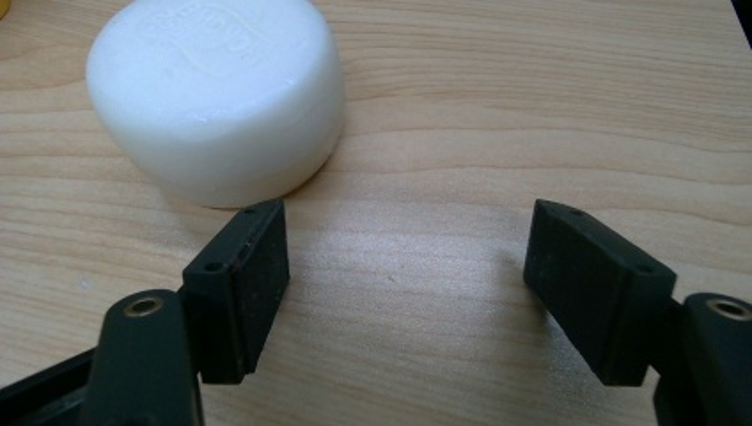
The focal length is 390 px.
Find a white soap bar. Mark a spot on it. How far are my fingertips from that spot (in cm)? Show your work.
Where the fingertips would meet: pixel (405, 235), depth ≈ 11.2 cm
White soap bar: pixel (215, 73), depth ≈ 9.2 cm
Forward = object depth - fingertip depth = 9.2 - 11.2 = -2.0 cm
Right of the fingertips ≈ -4.7 cm
Down from the fingertips ≈ -4.0 cm
Distance = √(forward² + right² + down²) = √((-2.0)² + (-4.7)² + (-4.0)²) = 6.5 cm
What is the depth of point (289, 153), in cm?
9.8
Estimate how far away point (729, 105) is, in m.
0.138
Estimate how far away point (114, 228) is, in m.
0.113
